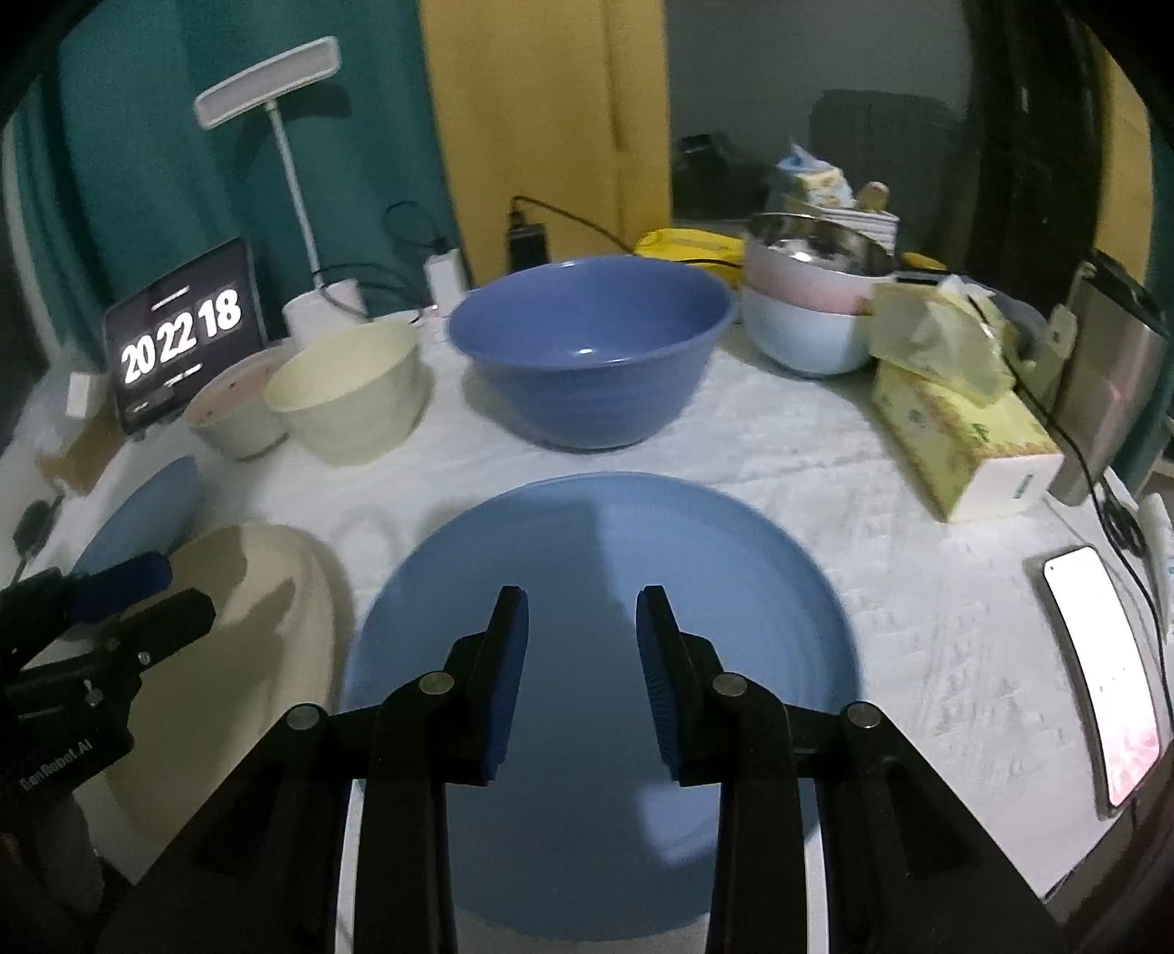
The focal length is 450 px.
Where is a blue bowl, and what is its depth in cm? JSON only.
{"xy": [629, 362], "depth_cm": 18.6}
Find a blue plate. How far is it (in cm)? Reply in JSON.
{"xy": [580, 842], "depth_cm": 11.9}
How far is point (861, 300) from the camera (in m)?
0.231
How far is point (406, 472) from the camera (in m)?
0.278
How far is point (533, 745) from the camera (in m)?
0.149
